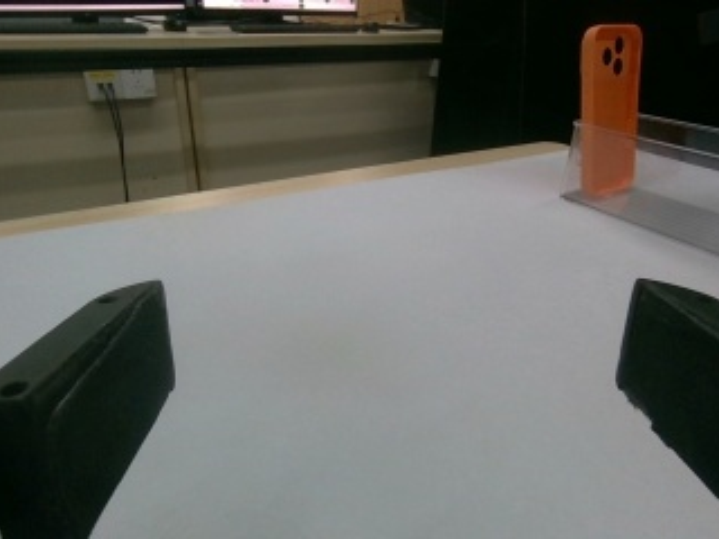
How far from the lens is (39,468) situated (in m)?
0.057

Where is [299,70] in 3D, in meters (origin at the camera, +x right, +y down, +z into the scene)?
(-0.189, -0.628, 1.526)

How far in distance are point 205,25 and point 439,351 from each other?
64.99 inches

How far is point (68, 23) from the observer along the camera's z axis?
1.421 m

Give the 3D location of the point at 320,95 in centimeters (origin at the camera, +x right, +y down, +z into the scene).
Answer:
(-13.1, -57.5, 160.0)

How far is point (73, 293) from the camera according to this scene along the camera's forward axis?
0.953 ft

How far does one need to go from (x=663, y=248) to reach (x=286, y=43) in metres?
1.193

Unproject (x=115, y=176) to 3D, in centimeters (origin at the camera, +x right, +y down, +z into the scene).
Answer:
(-68.1, -26.1, 133.1)

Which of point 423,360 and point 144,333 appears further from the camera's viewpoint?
point 423,360

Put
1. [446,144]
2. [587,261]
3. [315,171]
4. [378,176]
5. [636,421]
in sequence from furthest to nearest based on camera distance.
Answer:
1. [315,171]
2. [446,144]
3. [378,176]
4. [587,261]
5. [636,421]

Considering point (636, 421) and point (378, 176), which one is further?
point (378, 176)

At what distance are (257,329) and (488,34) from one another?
136.2cm

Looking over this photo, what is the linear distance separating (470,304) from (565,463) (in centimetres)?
11.8

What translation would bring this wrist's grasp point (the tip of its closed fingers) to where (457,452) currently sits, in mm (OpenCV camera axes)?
(33, 69, 88)

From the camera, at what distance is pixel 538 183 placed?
51.6cm

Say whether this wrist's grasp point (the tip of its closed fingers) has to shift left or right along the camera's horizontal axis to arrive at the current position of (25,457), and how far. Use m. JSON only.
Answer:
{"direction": "left", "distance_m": 0.047}

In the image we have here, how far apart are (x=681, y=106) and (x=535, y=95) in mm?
419

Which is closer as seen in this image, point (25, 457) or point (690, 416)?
point (25, 457)

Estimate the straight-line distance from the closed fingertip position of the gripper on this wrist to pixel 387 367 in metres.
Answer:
0.139

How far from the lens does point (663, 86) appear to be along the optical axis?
1086mm

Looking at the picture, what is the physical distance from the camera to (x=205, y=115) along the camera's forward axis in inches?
55.94

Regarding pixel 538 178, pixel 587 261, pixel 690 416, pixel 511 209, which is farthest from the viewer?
pixel 538 178

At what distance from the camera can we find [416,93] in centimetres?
182.7

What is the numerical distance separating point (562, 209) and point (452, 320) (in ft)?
0.743

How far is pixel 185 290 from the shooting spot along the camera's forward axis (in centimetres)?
30.0

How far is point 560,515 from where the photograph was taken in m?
0.178

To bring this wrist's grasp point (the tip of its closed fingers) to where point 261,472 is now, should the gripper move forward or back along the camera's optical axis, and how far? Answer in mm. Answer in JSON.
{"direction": "forward", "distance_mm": 74}
